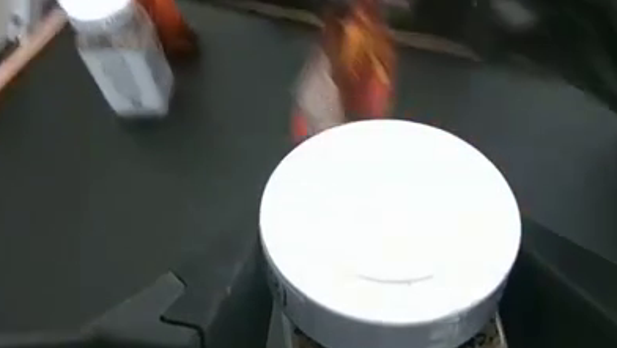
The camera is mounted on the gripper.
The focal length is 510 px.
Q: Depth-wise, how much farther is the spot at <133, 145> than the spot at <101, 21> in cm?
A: about 7.0 cm
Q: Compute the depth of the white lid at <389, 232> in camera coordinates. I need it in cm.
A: about 8.7 cm
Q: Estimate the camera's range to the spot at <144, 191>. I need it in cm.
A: about 37.6 cm
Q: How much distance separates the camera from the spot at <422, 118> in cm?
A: about 39.6 cm
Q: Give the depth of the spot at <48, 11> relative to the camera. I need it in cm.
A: about 49.5 cm
